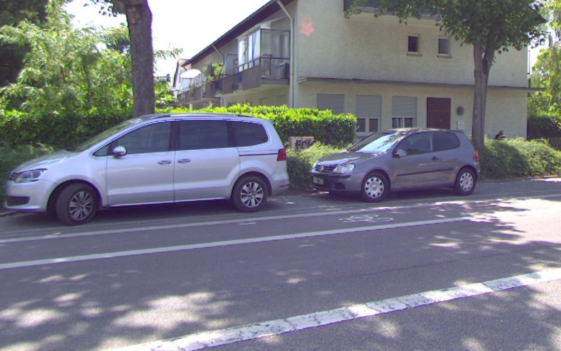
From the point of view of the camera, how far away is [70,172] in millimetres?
8735

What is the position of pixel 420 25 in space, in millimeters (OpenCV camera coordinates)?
(6378, -6528, 24109)

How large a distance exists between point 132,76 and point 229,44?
22658 millimetres

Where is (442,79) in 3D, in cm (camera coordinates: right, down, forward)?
(754, -428, 2473)

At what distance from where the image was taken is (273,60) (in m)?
23.2

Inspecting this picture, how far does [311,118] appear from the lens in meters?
17.9

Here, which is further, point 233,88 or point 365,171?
point 233,88

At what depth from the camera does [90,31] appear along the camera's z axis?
625 inches

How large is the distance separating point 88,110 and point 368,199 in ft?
27.0

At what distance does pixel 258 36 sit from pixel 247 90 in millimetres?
3662

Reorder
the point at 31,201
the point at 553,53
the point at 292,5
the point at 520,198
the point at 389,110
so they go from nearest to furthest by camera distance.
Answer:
1. the point at 31,201
2. the point at 520,198
3. the point at 292,5
4. the point at 389,110
5. the point at 553,53

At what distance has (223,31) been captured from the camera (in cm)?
3263

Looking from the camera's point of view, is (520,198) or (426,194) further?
(426,194)

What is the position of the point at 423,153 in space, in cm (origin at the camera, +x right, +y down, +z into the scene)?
(315, -46, 1183)

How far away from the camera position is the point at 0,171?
10604mm

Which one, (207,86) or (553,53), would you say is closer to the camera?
(553,53)

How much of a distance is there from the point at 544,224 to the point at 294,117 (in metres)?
10.7

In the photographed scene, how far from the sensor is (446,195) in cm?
1166

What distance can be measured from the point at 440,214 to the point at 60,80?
11.0 meters

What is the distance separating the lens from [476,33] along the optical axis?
51.6 feet

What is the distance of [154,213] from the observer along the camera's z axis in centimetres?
946

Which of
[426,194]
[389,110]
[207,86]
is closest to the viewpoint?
[426,194]

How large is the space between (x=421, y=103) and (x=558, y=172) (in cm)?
868
